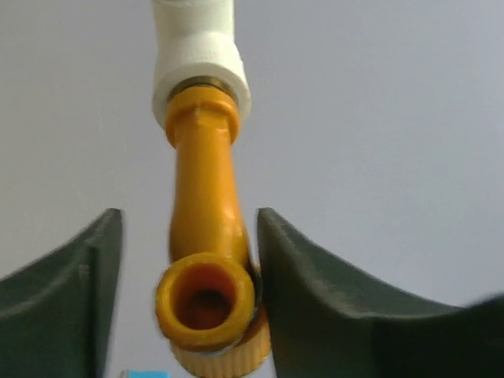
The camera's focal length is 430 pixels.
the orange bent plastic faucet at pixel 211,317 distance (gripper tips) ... 4.6 centimetres
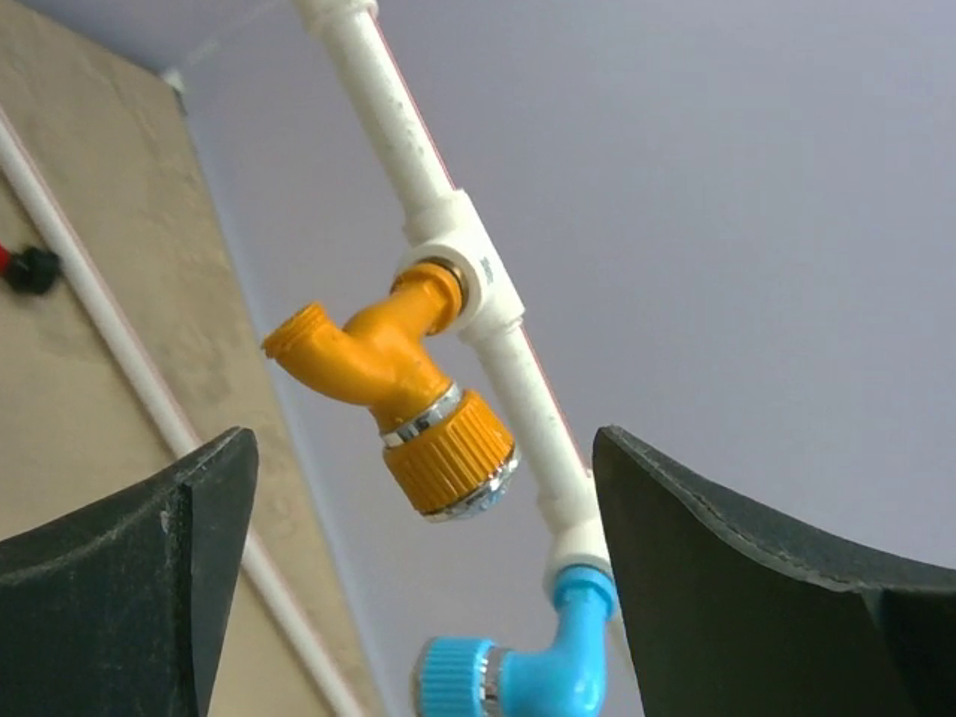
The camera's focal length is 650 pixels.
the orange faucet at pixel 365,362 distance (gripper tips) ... 4.6 centimetres
